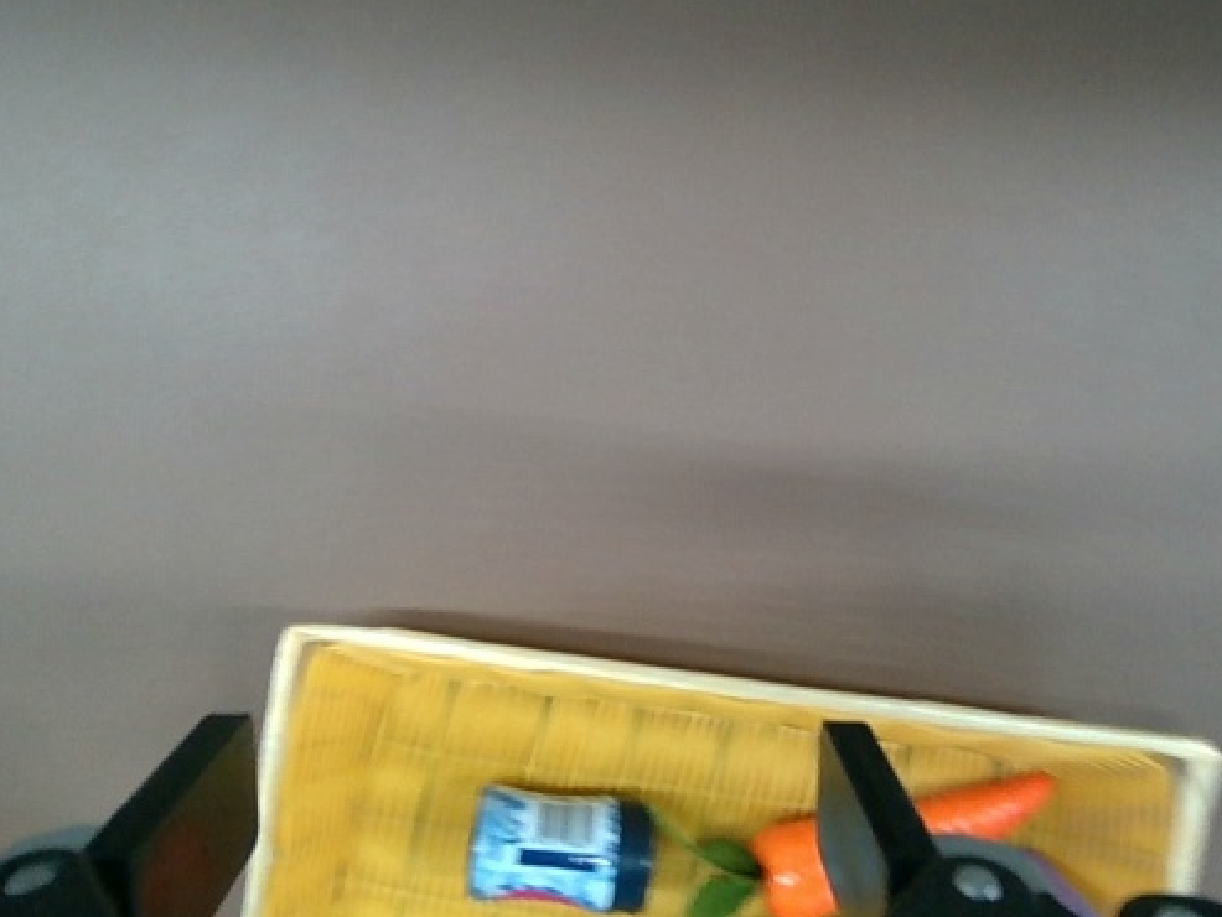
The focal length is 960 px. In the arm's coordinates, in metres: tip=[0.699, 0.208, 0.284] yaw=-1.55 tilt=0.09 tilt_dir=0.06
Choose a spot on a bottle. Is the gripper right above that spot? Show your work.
Bottle: at (556, 846)
Spot straight below the gripper: (585, 505)
Gap right in the picture ≈ -0.012 m
Gap up in the picture ≈ -0.140 m
Picture right, in the arm's axes = (cos(yaw), sin(yaw)) = (cos(-1.55), sin(-1.55)) = (0.021, -1.000)
Picture up, in the arm's axes = (-sin(yaw), cos(yaw)) = (1.000, 0.021)
Move = gap right · picture right + gap up · picture up = -0.012 · (0.021, -1.000) + (-0.140) · (1.000, 0.021) = (-0.140, 0.009) m
Goal = tip + move = (0.699, 0.208) + (-0.140, 0.009) = (0.559, 0.217) m
Distance to move = √((-0.140)² + 0.009²) = 0.140 m
Lined up (within 0.02 m)? 0.140 ≥ 0.02, so no
